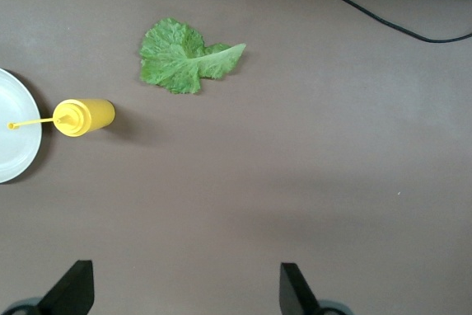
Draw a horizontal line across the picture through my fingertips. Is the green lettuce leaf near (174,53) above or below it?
above
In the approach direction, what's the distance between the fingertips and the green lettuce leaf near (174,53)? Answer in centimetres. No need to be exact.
37cm
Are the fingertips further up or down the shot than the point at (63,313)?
up
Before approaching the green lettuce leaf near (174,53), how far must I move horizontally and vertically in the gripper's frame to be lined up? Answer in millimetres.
left: 44mm; up: 180mm
